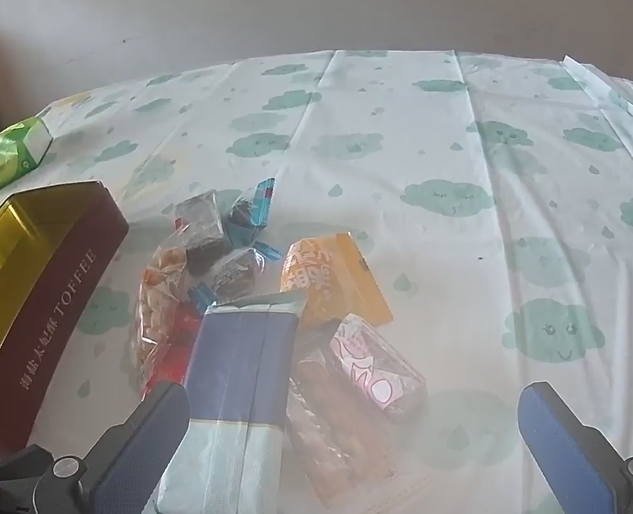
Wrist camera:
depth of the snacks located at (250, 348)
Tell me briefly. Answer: Estimated at 7.1in.
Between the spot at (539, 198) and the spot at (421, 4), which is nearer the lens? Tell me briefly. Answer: Closer: the spot at (539, 198)
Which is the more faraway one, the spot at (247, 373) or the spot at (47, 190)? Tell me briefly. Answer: the spot at (47, 190)
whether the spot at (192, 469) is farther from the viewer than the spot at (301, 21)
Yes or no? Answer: no
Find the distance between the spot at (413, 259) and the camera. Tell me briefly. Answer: That's 9.8in.
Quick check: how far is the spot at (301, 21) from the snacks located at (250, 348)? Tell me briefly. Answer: roughly 47.3in
